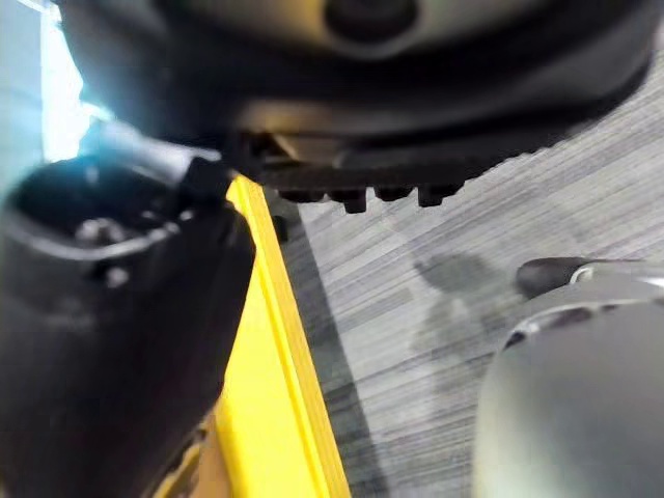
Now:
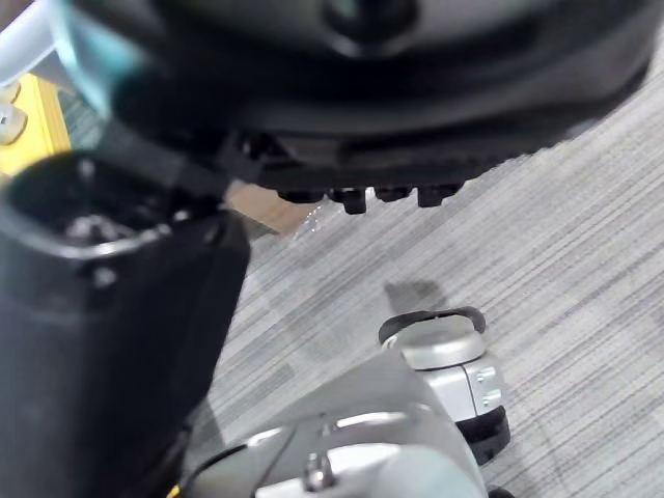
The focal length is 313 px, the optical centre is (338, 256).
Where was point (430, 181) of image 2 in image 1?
on the gripper
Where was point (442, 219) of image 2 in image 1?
[645, 146]
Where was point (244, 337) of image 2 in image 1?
[364, 257]
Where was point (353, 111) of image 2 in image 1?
on the gripper
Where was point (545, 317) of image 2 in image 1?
out of view
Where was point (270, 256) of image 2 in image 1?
hidden
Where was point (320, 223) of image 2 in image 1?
hidden
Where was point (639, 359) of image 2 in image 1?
out of view
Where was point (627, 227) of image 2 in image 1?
out of view
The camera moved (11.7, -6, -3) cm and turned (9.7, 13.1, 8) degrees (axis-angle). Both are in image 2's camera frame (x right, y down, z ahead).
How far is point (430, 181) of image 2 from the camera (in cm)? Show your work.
Match in image 1: it moves with the camera, so can't triangulate
Depth ≈ 7.3 cm
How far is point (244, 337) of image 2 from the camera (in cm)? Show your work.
Match in image 1: (364, 257)
Lens distortion: small
Without the rotation = (364, 257) rotated by (-9.7, -13.1, -8) degrees = (296, 312)
Parallax in x = 296 - 244 = 52 px
Pixels from centre = 296 - 338 = -42 px
Depth = (focal length · move right - pixels from centre · move ahead) / parallax = (313 · 11.7 - (-42) · (-3)) / 52 = (3662.1 - 126) / 52 = 3536.1 / 52 = 68.0 cm
